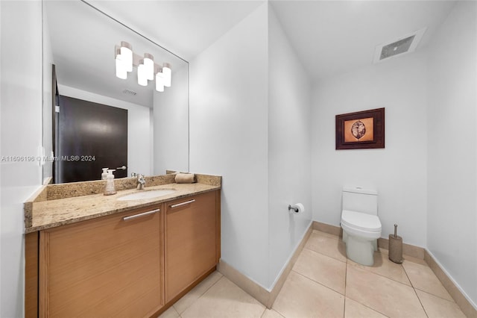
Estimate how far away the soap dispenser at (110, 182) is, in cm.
127.3
